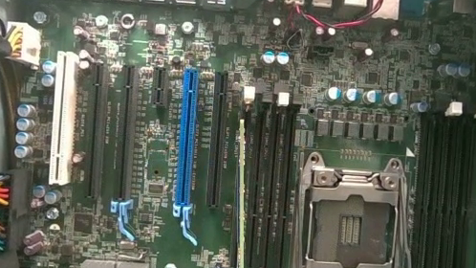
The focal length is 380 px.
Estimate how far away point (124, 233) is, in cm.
24.0
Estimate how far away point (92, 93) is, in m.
0.25
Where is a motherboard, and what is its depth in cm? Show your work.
Position in the image: (153, 192)
Edges: (33, 174), (470, 173)
Size in pixels = sqrt((470 - 33)**2 + (174 - 173)**2) = 437 px
True size ~ 29.5 cm
Distance from the camera = focal length * true size / size in pixels = 380 * 29.5 / 437 = 25.7 cm
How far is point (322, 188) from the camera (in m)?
0.25
